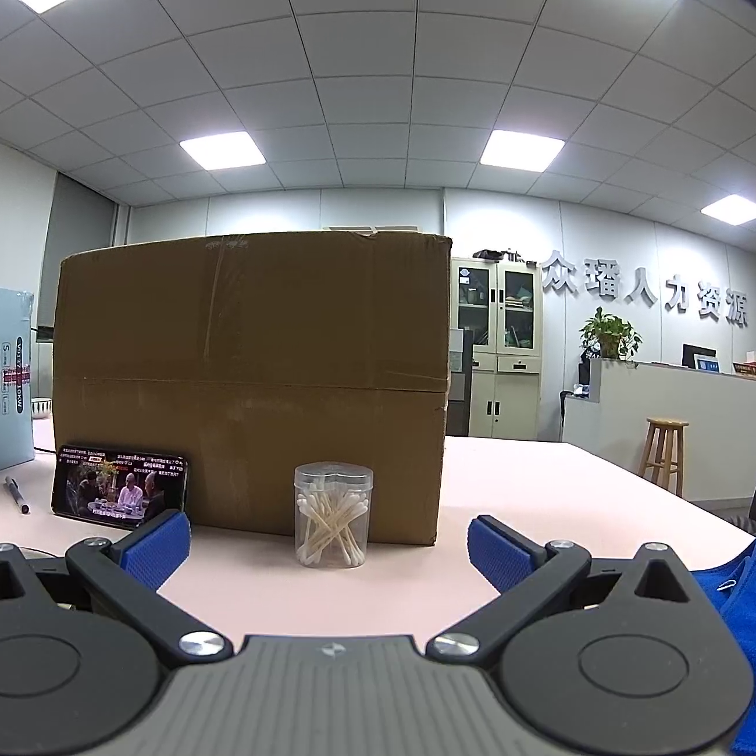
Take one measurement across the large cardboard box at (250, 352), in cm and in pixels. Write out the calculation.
Actual span ≈ 28.0 cm
Edges: (241, 529), (257, 234)
Apparent span = √((257 - 241)² + (529 - 234)²) = 295 px
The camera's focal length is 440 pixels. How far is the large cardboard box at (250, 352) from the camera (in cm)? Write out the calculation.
Depth = focal length · actual span / apparent span = 440 · 28.0 / 295 = 41.8 cm
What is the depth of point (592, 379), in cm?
248.9
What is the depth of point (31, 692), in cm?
3.7
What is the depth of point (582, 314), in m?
3.626
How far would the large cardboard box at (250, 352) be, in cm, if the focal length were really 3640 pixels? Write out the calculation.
Depth = focal length · actual span / apparent span = 3640 · 28.0 / 295 = 345.5 cm
